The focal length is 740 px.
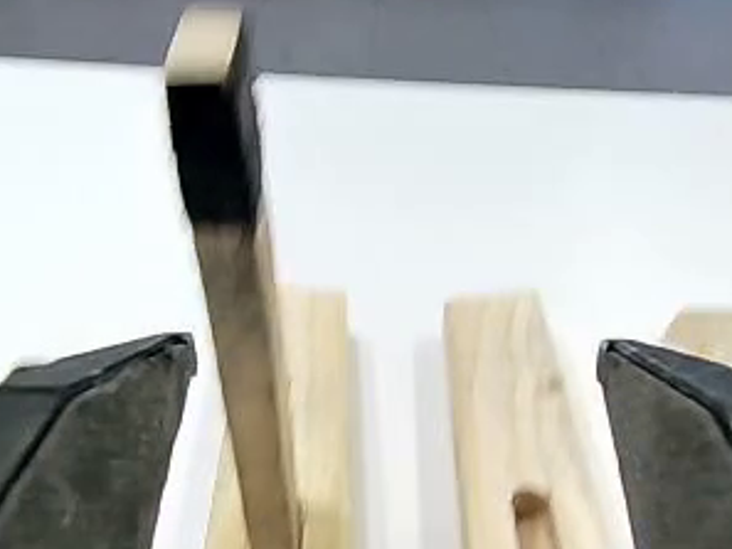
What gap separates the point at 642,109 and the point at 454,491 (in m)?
0.336

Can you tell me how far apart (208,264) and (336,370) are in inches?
4.70

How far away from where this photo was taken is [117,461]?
0.260ft

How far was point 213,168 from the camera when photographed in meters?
0.105

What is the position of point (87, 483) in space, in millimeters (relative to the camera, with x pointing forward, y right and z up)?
(73, -27, -20)

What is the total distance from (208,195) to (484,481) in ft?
0.405

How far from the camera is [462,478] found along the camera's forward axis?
200 mm

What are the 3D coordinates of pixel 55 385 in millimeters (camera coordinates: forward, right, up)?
(76, -31, -11)

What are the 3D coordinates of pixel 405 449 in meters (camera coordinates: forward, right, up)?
(0.235, 0.013, -0.056)

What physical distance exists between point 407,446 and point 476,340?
4.2cm

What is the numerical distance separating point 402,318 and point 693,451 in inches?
8.72

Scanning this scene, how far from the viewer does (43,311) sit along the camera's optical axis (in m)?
0.291

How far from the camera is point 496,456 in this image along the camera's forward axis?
0.204 metres

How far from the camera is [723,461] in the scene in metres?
0.064

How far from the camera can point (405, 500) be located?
21.8 centimetres

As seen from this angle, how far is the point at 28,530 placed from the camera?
0.204 ft

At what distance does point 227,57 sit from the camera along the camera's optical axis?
10.1 cm
